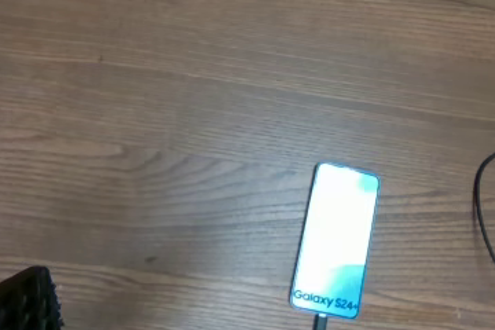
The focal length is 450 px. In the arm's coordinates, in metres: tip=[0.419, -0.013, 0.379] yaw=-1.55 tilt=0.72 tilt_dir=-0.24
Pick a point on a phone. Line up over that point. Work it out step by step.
Phone: pixel (338, 223)
Where the gripper would land: (192, 253)
Gap right in the image: about 0.156 m
Gap up in the image: about 0.033 m
Image right, in the arm's axes = (cos(yaw), sin(yaw)) = (cos(-1.55), sin(-1.55)) = (0.021, -1.000)
Image up, in the arm's axes = (-sin(yaw), cos(yaw)) = (1.000, 0.021)
Move = gap right * image right + gap up * image up = 0.156 * (0.021, -1.000) + 0.033 * (1.000, 0.021) = (0.036, -0.155) m
Target = tip + move = (0.419, -0.013) + (0.036, -0.155) = (0.455, -0.168) m
Length of the move = sqrt(0.036^2 + (-0.155)^2) = 0.159 m
Lined up to begin with (within 0.02 m)? 0.159 >= 0.02, so no
